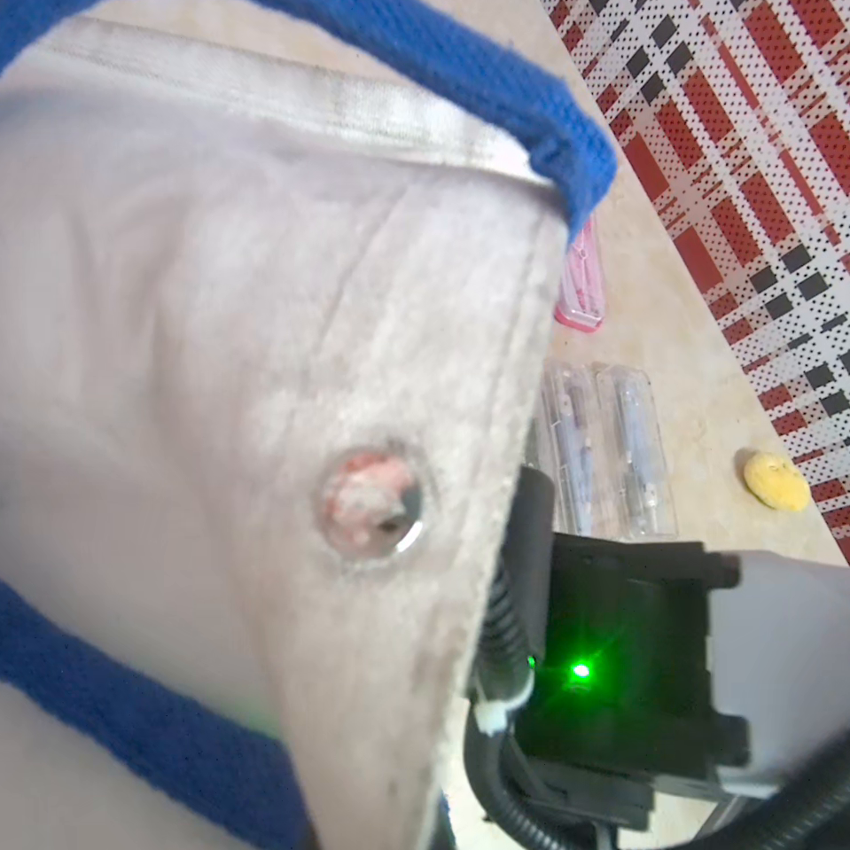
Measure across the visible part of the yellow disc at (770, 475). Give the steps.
True span ≈ 7.0 cm
Edge pixels: (751, 456), (803, 509)
Span in the image = √((803 − 751)² + (509 − 456)²) = 74 px
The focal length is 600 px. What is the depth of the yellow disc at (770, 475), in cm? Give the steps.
Distance = focal length × true span ÷ span in the image = 600 × 7.0 ÷ 74 = 56.8 cm
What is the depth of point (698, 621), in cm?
16.6
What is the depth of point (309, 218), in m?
0.084
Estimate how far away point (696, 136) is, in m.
0.629
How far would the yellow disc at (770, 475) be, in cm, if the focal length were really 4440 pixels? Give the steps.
Distance = focal length × true span ÷ span in the image = 4440 × 7.0 ÷ 74 = 420.0 cm
